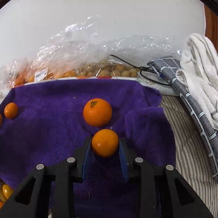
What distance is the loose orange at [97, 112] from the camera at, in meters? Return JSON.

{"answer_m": 0.134}

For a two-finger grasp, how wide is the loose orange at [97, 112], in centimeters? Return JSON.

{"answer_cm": 4.1}

